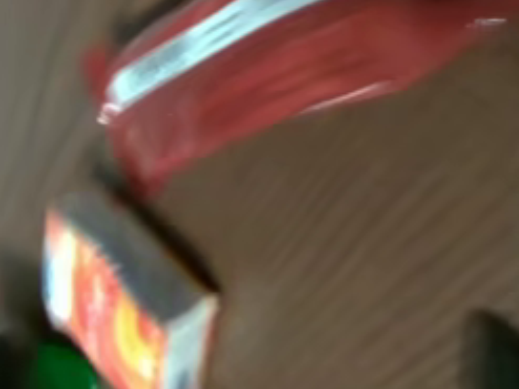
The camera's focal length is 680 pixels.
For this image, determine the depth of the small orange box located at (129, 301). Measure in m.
About 0.227 m

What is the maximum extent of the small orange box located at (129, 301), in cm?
About 8.3 cm

